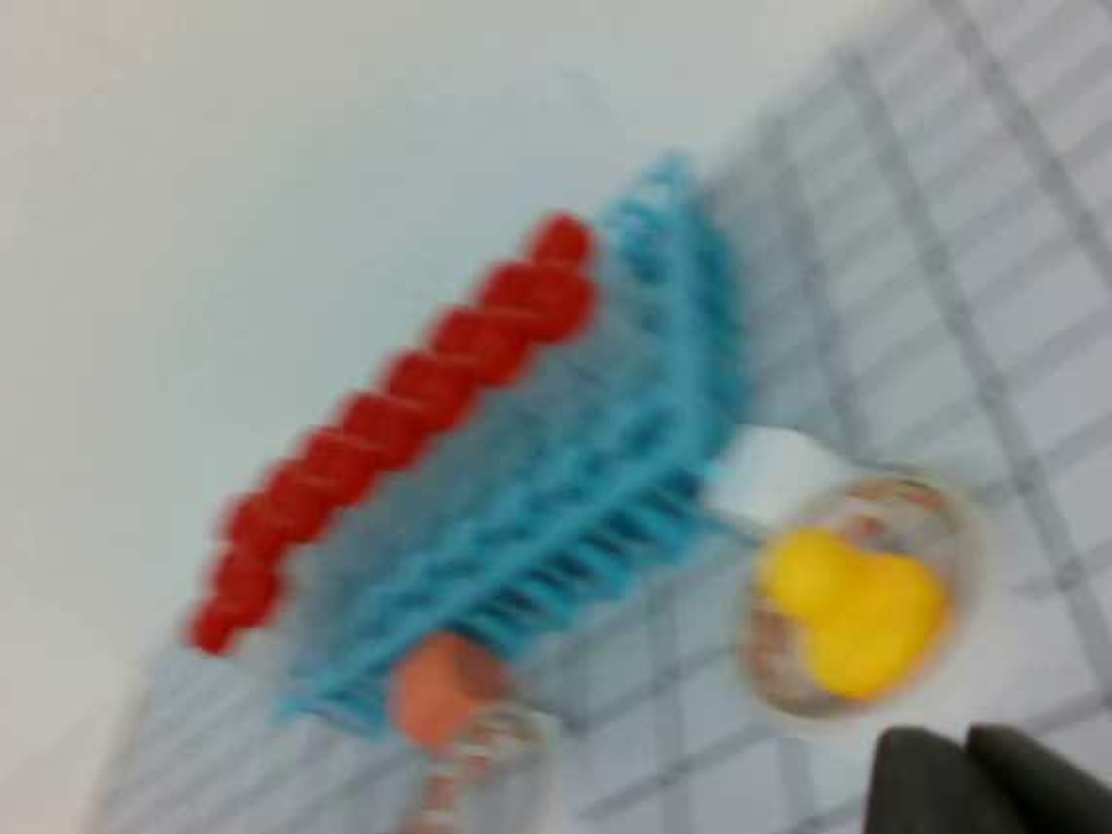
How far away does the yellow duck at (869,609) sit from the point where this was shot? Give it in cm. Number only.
33.9
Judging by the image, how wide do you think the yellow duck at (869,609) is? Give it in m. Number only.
0.048
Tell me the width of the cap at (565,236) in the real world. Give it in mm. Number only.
24
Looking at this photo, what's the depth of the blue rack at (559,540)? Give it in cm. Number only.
44.6
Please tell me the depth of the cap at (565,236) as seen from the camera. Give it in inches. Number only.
17.5
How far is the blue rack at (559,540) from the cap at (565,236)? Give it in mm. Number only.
115
